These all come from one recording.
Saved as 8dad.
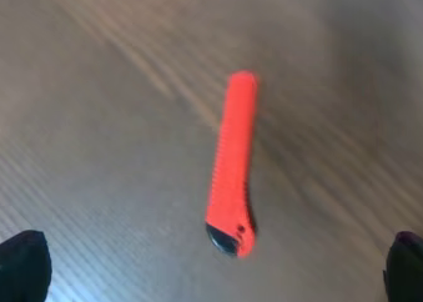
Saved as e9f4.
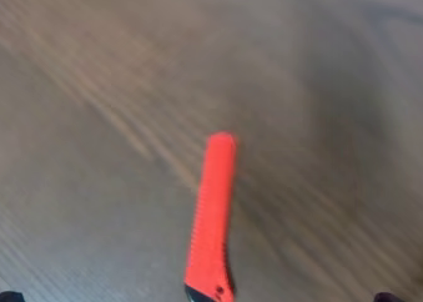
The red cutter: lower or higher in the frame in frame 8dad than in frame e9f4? Higher.
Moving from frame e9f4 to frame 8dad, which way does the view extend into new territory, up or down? Down.
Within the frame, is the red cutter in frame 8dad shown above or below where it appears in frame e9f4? Above.
